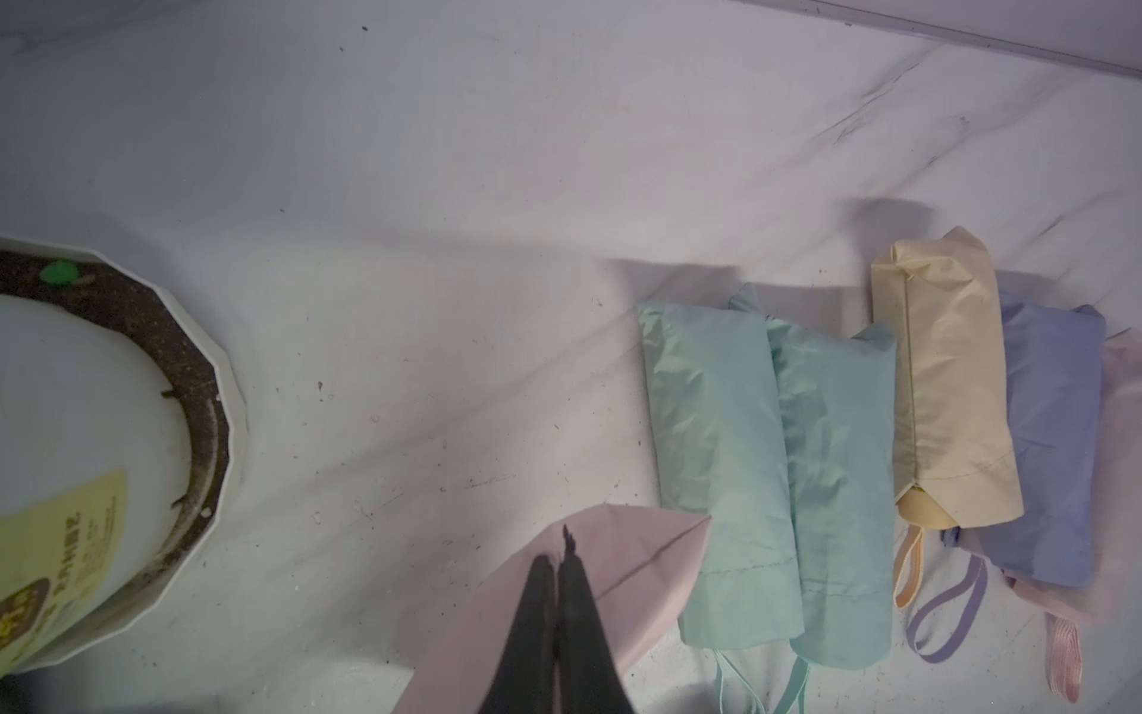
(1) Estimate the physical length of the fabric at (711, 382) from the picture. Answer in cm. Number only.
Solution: 16.6
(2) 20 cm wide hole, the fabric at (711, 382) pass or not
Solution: yes
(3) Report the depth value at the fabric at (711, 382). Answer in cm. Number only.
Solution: 20.1
